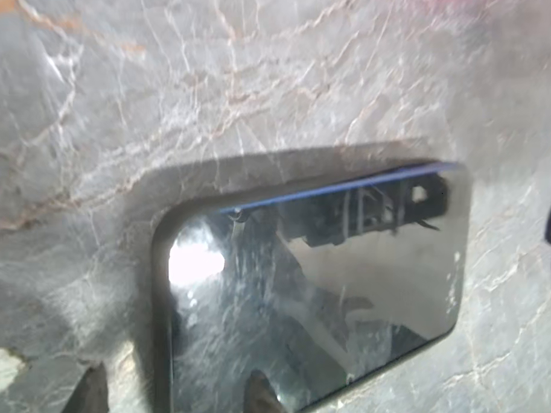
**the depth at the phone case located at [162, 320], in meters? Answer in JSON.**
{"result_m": 0.11}

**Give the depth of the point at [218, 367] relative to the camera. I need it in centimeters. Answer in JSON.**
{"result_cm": 12}

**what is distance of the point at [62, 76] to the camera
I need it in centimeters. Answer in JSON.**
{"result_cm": 9}

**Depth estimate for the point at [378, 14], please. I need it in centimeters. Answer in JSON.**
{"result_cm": 18}

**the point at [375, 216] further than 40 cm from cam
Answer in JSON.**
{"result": false}

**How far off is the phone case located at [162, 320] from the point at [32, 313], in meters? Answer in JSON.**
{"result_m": 0.03}

